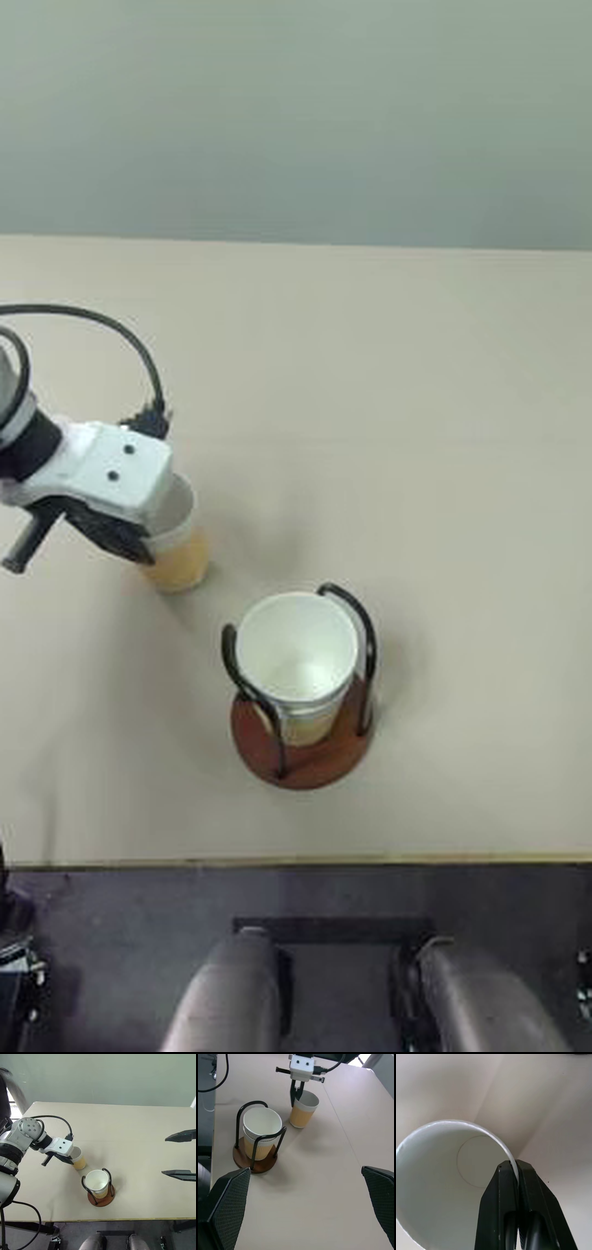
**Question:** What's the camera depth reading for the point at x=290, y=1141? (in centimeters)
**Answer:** About 42.5 cm

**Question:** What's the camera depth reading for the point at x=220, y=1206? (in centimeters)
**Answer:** About 6.3 cm

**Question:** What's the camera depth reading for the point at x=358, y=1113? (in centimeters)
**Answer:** About 60.6 cm

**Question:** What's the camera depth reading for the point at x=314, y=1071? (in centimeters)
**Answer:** About 32.3 cm

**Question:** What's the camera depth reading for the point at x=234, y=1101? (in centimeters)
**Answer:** About 43.3 cm

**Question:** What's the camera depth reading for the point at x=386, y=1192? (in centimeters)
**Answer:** About 8.1 cm

